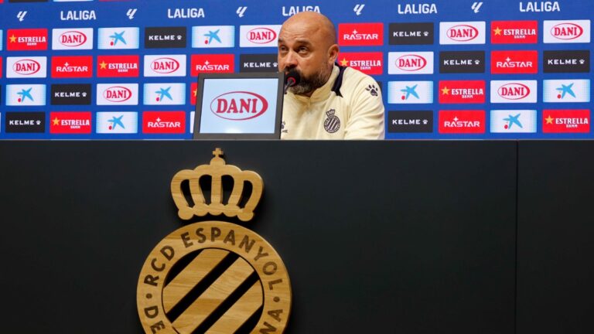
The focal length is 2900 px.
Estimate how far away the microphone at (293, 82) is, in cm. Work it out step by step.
Edges: (286, 71), (286, 92)
Physical size across the view: about 6.1 cm
Apparent size = 92 - 71 = 21 px
Depth = focal length * physical size / apparent size = 2900 * 6.1 / 21 = 842.4 cm
